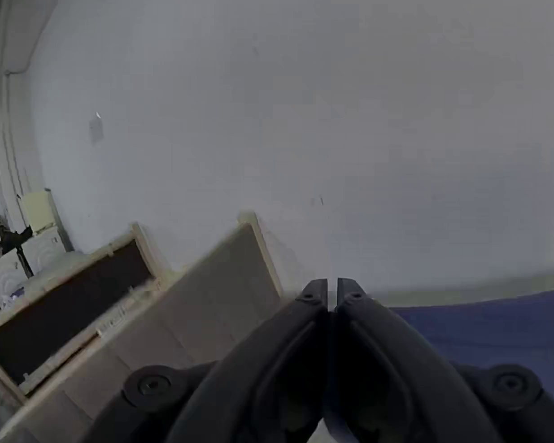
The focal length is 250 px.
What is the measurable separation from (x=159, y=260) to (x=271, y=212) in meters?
0.893

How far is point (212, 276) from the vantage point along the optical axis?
752 mm

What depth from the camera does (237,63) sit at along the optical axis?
2.400ft

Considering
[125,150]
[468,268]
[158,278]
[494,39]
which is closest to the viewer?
[494,39]

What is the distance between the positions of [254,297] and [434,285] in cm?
63.9

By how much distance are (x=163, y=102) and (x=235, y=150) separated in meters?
0.420

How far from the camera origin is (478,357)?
0.464m

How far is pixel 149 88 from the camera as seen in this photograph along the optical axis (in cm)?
94.8

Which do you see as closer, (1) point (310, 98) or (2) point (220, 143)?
(1) point (310, 98)

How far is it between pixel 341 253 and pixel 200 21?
989 mm

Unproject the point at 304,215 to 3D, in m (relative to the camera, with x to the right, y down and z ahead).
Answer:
(0.093, -0.020, 0.874)

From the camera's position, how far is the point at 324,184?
79.1 cm

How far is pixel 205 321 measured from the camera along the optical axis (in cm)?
69.7

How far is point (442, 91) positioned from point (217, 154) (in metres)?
0.780

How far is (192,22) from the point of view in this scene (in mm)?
731

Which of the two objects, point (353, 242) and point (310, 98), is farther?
point (353, 242)

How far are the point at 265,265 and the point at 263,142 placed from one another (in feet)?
1.505

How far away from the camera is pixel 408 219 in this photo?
0.716 metres

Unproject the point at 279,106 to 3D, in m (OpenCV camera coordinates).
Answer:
(-0.001, -0.353, 0.737)

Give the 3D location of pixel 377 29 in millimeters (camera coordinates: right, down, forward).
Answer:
(249, -512, 508)

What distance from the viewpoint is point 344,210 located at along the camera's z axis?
799mm

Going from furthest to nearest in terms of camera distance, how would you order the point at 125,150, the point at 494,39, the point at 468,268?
the point at 125,150
the point at 468,268
the point at 494,39

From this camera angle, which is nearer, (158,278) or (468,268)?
(468,268)
